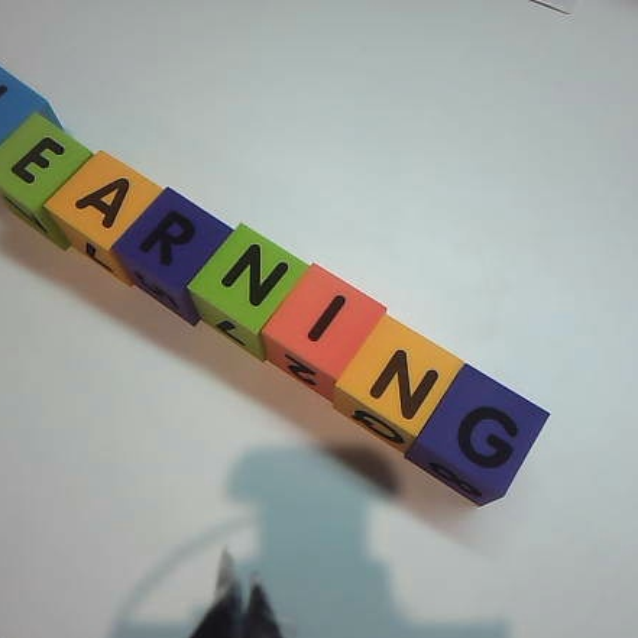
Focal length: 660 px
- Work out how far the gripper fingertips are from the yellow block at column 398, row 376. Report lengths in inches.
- 10.3 in.
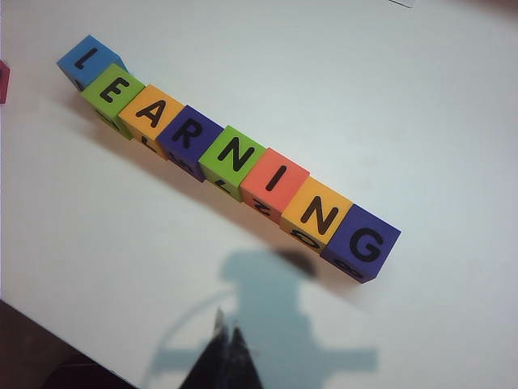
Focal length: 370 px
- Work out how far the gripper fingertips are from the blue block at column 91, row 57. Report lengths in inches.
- 16.1 in.
